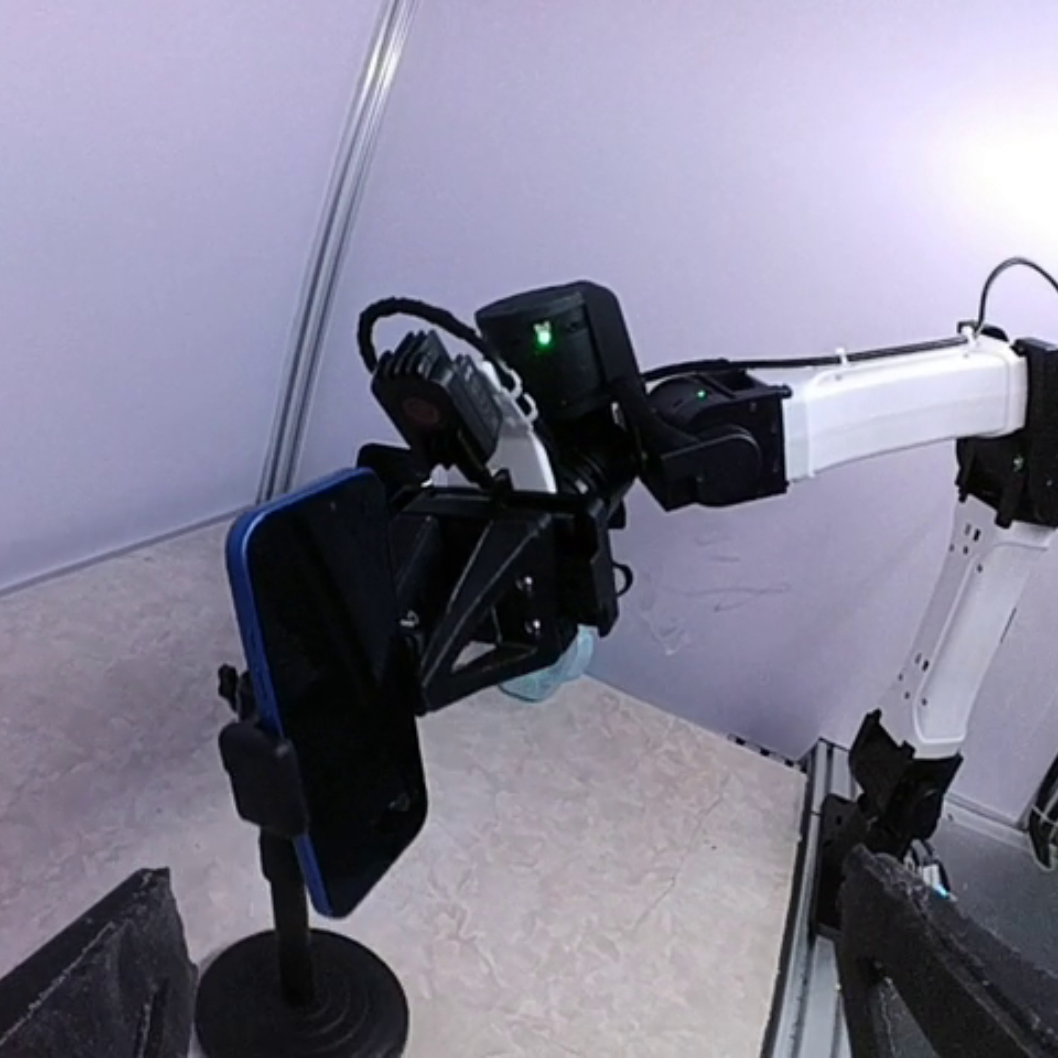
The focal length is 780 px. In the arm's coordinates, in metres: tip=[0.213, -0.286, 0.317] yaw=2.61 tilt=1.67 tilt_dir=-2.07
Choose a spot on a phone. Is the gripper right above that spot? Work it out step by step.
Phone: at (331, 662)
Going straight down, the gripper lands: below the picture
Offset right in the picture: about -0.043 m
Offset up in the picture: about 0.132 m
Picture right, in the arm's axes = (cos(yaw), sin(yaw)) = (cos(2.61), sin(2.61)) = (-0.862, 0.507)
Picture up, in the arm's axes = (-sin(yaw), cos(yaw)) = (-0.507, -0.862)
Move = offset right * picture right + offset up * picture up = -0.043 * (-0.862, 0.507) + 0.132 * (-0.507, -0.862) = (-0.030, -0.136) m
Target = tip + move = (0.213, -0.286) + (-0.030, -0.136) = (0.183, -0.422) m
Length of the move = sqrt((-0.030)^2 + (-0.136)^2) = 0.139 m
Lined up (within 0.02 m)? 0.139 >= 0.02, so no
